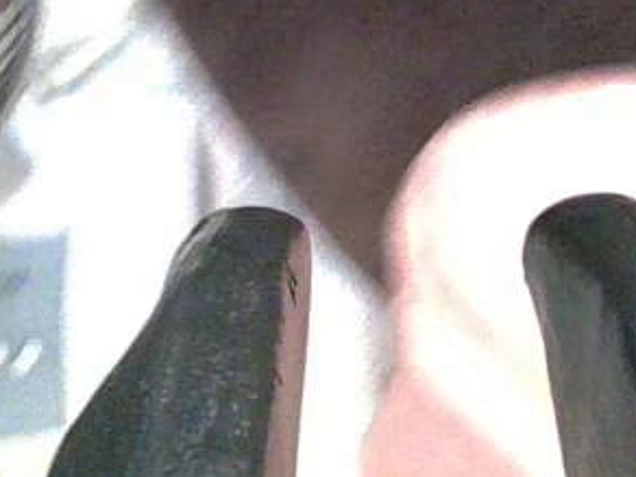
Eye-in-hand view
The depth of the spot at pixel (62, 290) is 52.1 cm.
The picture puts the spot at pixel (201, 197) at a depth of 55.1 cm.
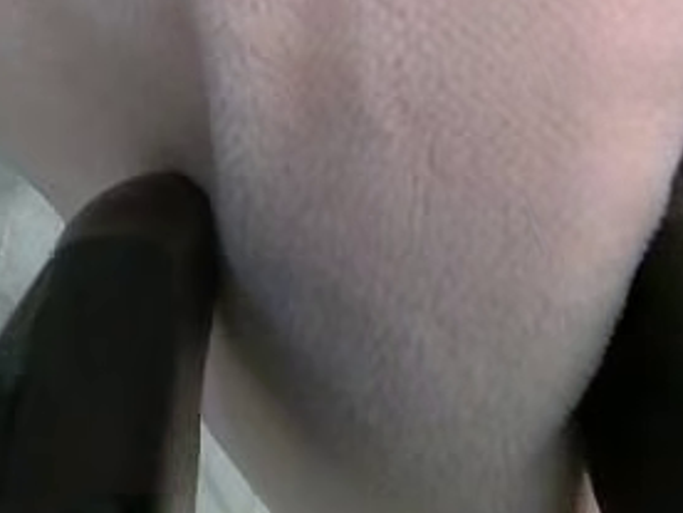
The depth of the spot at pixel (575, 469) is 7.9 cm.
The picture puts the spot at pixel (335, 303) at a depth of 7.4 cm.
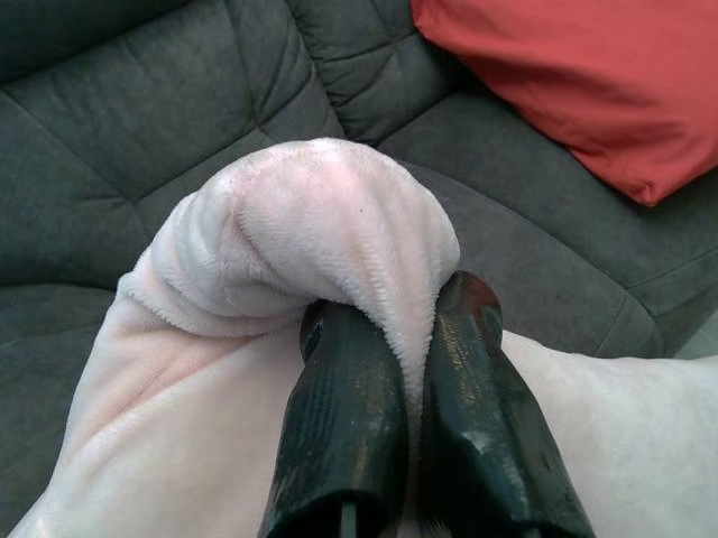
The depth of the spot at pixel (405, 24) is 78.1 cm.
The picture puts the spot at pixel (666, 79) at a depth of 52.4 cm.
